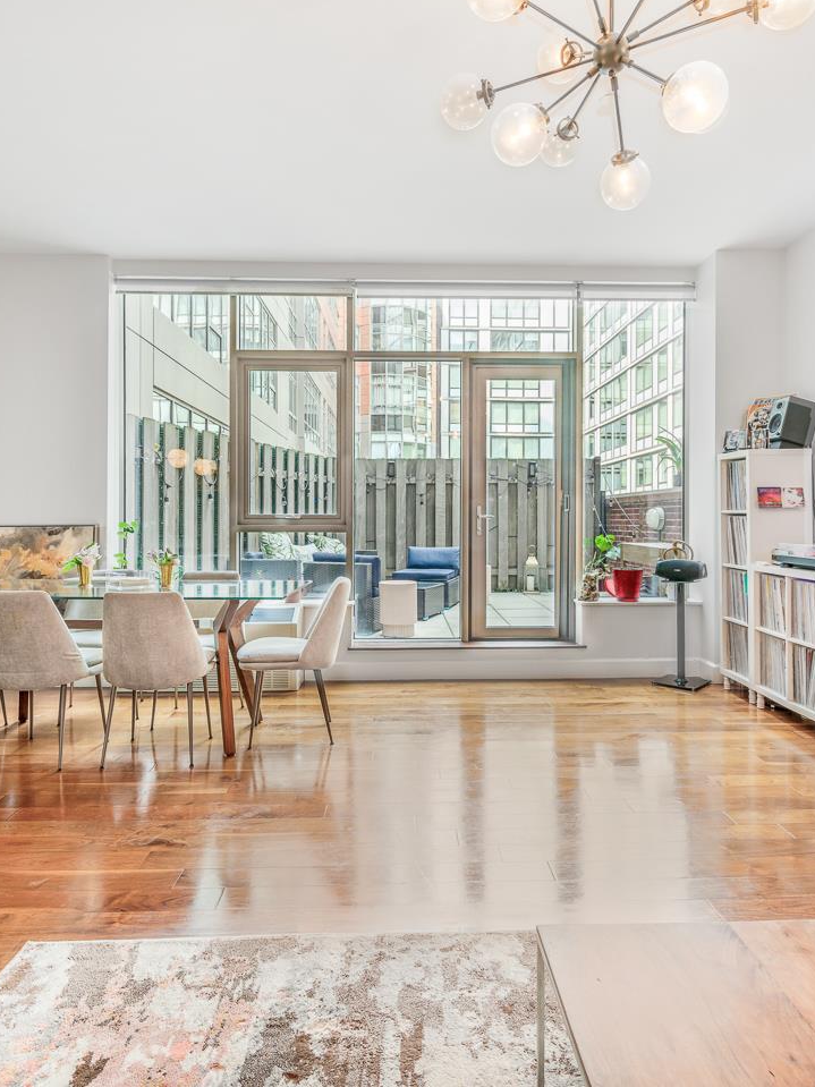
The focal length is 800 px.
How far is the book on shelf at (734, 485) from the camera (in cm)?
515.4
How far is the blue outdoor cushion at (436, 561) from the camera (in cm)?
592.6
